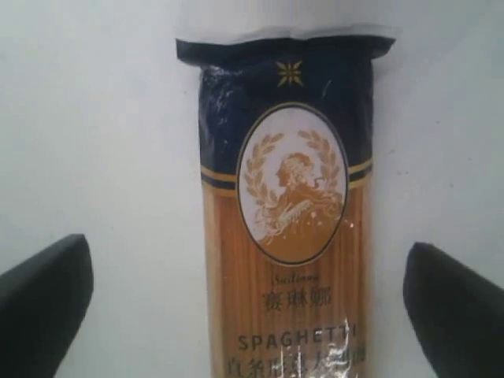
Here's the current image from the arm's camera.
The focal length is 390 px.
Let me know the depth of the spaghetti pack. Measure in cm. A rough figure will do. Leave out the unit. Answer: 18
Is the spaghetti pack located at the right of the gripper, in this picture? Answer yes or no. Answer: Yes.
